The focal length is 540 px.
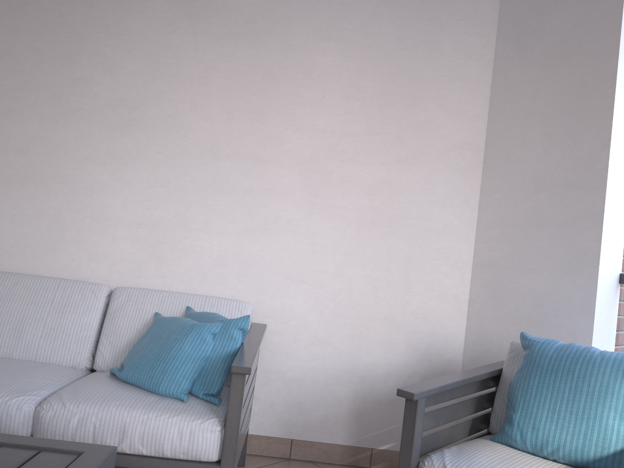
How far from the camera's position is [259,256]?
8.91 feet

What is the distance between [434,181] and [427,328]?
2.43 feet

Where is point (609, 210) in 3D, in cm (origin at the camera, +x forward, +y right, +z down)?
(240, 132, -10)

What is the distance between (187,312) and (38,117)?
128 cm

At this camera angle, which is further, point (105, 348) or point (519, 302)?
point (519, 302)

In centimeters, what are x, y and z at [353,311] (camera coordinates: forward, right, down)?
(271, 21, 39)

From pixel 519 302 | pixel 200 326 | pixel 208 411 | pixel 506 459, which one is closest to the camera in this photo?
pixel 506 459

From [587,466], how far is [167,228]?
80.1 inches

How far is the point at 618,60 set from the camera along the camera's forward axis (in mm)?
2383

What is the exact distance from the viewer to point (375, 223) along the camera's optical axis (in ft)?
8.98

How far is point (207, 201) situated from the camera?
8.93ft

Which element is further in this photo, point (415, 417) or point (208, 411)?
point (208, 411)

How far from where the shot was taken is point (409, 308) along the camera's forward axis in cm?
272

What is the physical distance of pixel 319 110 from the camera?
2.76 meters

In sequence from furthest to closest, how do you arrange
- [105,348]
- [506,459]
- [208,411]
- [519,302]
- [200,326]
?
[519,302], [105,348], [200,326], [208,411], [506,459]

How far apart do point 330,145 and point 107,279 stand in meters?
1.30

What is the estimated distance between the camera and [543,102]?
2.59 meters

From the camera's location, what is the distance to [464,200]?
2753 mm

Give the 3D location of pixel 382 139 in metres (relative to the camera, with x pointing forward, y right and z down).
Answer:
(2.76, 0.36, -0.48)

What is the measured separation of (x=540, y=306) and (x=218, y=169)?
5.51 feet

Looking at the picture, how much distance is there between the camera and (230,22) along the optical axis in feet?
9.09

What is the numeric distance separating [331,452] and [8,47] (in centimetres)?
260

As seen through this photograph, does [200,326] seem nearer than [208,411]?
No
